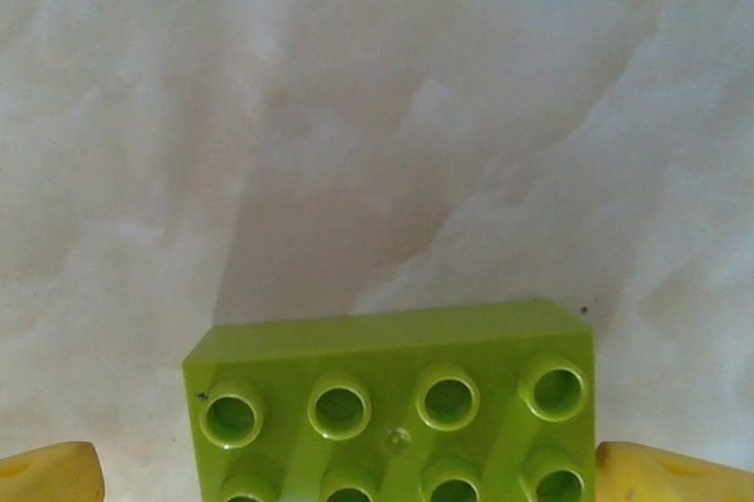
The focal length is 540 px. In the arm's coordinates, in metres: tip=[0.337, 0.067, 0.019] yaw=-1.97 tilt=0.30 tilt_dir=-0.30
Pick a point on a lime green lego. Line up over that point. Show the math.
Lime green lego: pixel (392, 417)
Where the gripper would land: (347, 470)
Offset right in the picture ≈ 0.007 m
Offset up in the picture ≈ 0.015 m
Picture right, in the arm's axes = (cos(yaw), sin(yaw)) = (cos(-1.97), sin(-1.97)) = (-0.389, -0.921)
Picture up, in the arm's axes = (-sin(yaw), cos(yaw)) = (0.921, -0.389)
Move = offset right × picture right + offset up × picture up = 0.007 × (-0.389, -0.921) + 0.015 × (0.921, -0.389) = (0.011, -0.012) m
Goal = tip + move = (0.337, 0.067) + (0.011, -0.012) = (0.348, 0.055) m
Length of the move = √(0.011² + (-0.012)²) = 0.016 m
Lined up to begin with (within 0.02 m)? 0.016 < 0.02, so yes
